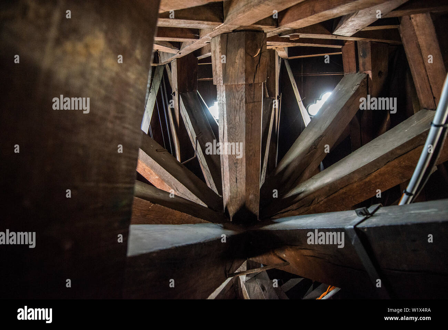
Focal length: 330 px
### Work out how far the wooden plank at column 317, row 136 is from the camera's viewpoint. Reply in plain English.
Maybe 338 centimetres.

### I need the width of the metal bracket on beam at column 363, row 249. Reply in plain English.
Close to 6 centimetres.

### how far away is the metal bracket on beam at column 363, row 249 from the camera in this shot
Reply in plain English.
Close to 184 centimetres.

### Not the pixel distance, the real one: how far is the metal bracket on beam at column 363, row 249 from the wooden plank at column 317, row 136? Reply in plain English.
Just about 172 centimetres.

